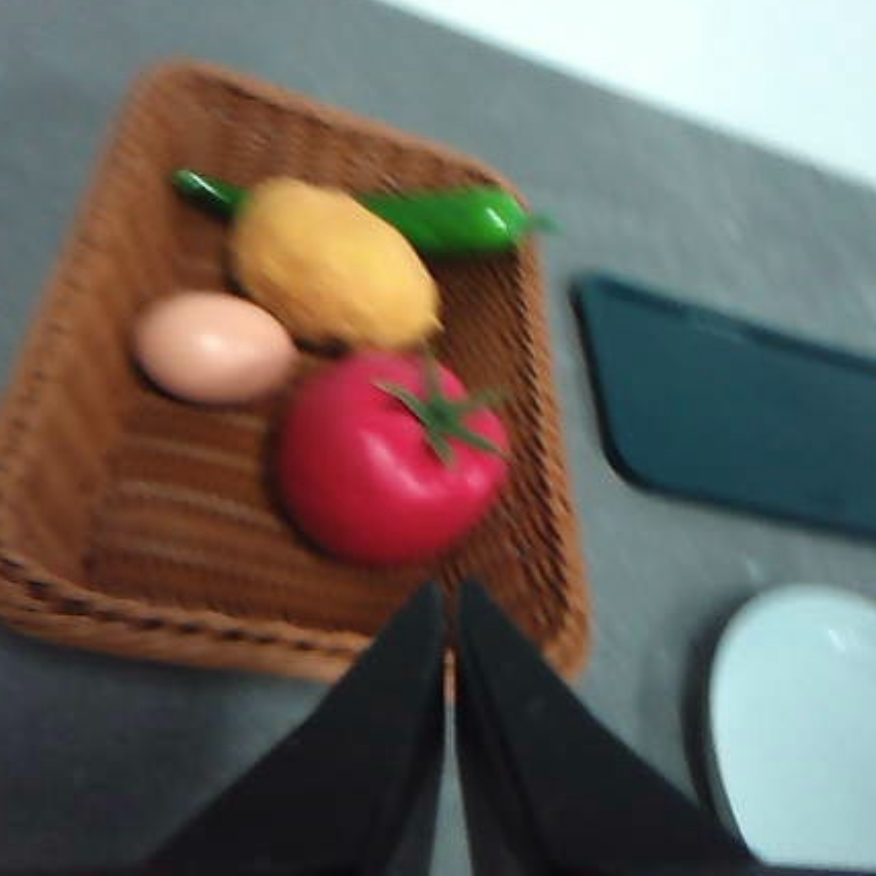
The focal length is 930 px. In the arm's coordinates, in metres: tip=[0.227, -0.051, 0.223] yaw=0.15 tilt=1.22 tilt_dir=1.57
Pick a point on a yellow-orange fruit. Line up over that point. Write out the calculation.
Yellow-orange fruit: pixel (335, 265)
Where the gripper would land: below the picture
Gap right in the picture ≈ -0.002 m
Gap up in the picture ≈ 0.241 m
Picture right, in the arm's axes = (cos(yaw), sin(yaw)) = (cos(0.15), sin(0.15)) = (0.989, 0.149)
Picture up, in the arm's axes = (-sin(yaw), cos(yaw)) = (-0.149, 0.989)
Move = gap right · picture right + gap up · picture up = -0.002 · (0.989, 0.149) + 0.241 · (-0.149, 0.989) = (-0.038, 0.238) m
New position = tip + move = (0.227, -0.051) + (-0.038, 0.238) = (0.189, 0.187) m
Distance to move = √((-0.038)² + 0.238²) = 0.241 m
Lined up to begin with (within 0.02 m)? 0.241 ≥ 0.02, so no
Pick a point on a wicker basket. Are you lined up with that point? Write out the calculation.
Wicker basket: pixel (48, 468)
Where the gripper would land: below the picture
Gap right in the picture ≈ -0.075 m
Gap up in the picture ≈ 0.127 m
Picture right, in the arm's axes = (cos(yaw), sin(yaw)) = (cos(0.15), sin(0.15)) = (0.989, 0.149)
Picture up, in the arm's axes = (-sin(yaw), cos(yaw)) = (-0.149, 0.989)
Move = gap right · picture right + gap up · picture up = -0.075 · (0.989, 0.149) + 0.127 · (-0.149, 0.989) = (-0.093, 0.114) m
New position = tip + move = (0.227, -0.051) + (-0.093, 0.114) = (0.134, 0.063) m
Distance to move = √((-0.093)² + 0.114²) = 0.147 m
Lined up (within 0.02 m)? 0.147 ≥ 0.02, so no
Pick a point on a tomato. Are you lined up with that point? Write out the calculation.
Tomato: pixel (388, 464)
Where the gripper would land: below the picture
Gap right in the picture ≈ 0.025 m
Gap up in the picture ≈ 0.138 m
Picture right, in the arm's axes = (cos(yaw), sin(yaw)) = (cos(0.15), sin(0.15)) = (0.989, 0.149)
Picture up, in the arm's axes = (-sin(yaw), cos(yaw)) = (-0.149, 0.989)
Move = gap right · picture right + gap up · picture up = 0.025 · (0.989, 0.149) + 0.138 · (-0.149, 0.989) = (0.004, 0.140) m
New position = tip + move = (0.227, -0.051) + (0.004, 0.140) = (0.231, 0.089) m
Distance to move = √(0.004² + 0.140²) = 0.140 m
Lined up (within 0.02 m)? 0.140 ≥ 0.02, so no
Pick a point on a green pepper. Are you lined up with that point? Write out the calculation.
Green pepper: pixel (446, 218)
Where the gripper would land: below the picture
Gap right in the picture ≈ 0.046 m
Gap up in the picture ≈ 0.303 m
Picture right, in the arm's axes = (cos(yaw), sin(yaw)) = (cos(0.15), sin(0.15)) = (0.989, 0.149)
Picture up, in the arm's axes = (-sin(yaw), cos(yaw)) = (-0.149, 0.989)
Move = gap right · picture right + gap up · picture up = 0.046 · (0.989, 0.149) + 0.303 · (-0.149, 0.989) = (0.000, 0.307) m
New position = tip + move = (0.227, -0.051) + (0.000, 0.307) = (0.227, 0.256) m
Distance to move = √(0.000² + 0.307²) = 0.307 m
Lined up (within 0.02 m)? 0.307 ≥ 0.02, so no
